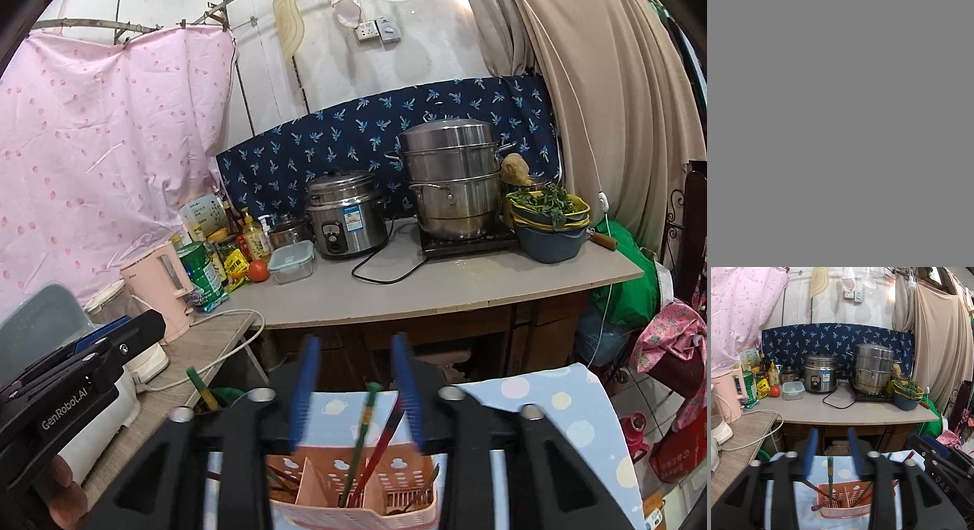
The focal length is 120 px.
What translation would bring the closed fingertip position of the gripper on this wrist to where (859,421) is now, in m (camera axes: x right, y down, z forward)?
(0.102, 0.083, 0.504)

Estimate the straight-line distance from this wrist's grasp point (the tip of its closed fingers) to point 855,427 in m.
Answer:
0.656

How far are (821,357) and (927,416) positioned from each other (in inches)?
33.23

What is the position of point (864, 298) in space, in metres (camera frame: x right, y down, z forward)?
(0.238, -0.967, 0.911)

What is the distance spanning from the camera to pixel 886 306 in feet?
3.155

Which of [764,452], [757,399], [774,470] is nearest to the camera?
[774,470]

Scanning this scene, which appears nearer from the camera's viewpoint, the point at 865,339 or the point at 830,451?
the point at 865,339

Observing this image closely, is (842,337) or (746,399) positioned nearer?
(746,399)

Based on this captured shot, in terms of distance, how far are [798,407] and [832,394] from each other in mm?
276

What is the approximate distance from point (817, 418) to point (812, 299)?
106.8cm

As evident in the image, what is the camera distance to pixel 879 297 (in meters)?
0.908

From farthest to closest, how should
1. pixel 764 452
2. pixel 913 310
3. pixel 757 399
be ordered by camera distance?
pixel 913 310, pixel 757 399, pixel 764 452

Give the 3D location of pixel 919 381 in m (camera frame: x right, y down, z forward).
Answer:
(0.755, -0.158, 1.042)

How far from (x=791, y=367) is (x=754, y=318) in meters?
0.560

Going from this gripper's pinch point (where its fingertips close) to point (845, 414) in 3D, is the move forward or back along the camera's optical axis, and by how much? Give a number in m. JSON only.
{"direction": "forward", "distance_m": 0.549}

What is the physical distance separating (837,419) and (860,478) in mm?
567

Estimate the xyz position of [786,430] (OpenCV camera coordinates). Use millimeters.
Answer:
(-367, 213, 742)

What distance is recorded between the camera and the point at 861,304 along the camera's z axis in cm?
94.0

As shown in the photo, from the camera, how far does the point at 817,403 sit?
0.758 meters

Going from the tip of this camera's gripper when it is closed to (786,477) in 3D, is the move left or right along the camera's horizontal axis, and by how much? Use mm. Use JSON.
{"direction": "left", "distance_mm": 20}

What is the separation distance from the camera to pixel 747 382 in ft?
1.798

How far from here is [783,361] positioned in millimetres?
1037

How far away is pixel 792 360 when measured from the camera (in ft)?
3.427

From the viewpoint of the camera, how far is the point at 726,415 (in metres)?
0.400

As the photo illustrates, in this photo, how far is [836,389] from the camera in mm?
968

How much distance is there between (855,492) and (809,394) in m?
0.715

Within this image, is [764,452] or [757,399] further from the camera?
[757,399]
